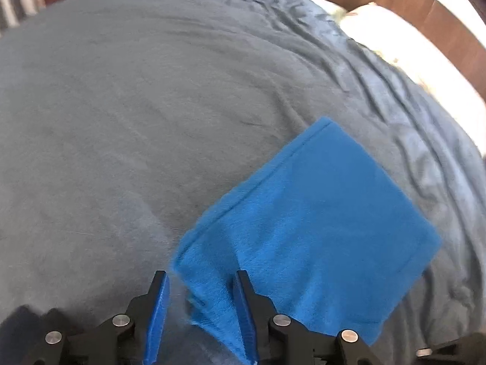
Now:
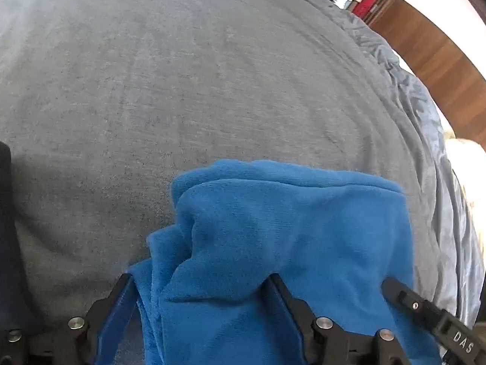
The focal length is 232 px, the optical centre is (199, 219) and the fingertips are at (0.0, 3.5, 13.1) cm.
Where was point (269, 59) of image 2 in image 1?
[156, 85]
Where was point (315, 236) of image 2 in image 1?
[278, 226]
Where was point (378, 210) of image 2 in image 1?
[320, 158]
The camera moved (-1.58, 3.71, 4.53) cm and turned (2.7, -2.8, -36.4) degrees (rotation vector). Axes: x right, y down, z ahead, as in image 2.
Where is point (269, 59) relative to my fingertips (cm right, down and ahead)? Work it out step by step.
Same point in image 1: (156, 85)
Lens distortion: too large to triangulate
Estimated depth ≈ 20.3 cm
Right of the camera ≈ 7.8 cm
Down from the camera ≈ -17.8 cm
Offset = (right, down, depth) − fingertips = (7.8, -17.8, 20.3) − (0.0, 3.5, 13.1) = (7.8, -21.3, 7.2) cm
Between the fingers? no
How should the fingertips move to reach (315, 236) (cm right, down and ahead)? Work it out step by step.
Same point in image 1: (278, 226)
Lens distortion: too large to triangulate
Estimated depth ≈ 12.0 cm
Right of the camera ≈ 6.6 cm
Down from the camera ≈ 0.9 cm
Offset = (right, down, depth) − fingertips = (6.6, 0.9, 12.0) − (0.0, 3.5, 13.1) = (6.6, -2.6, -1.1) cm
Between the fingers? no
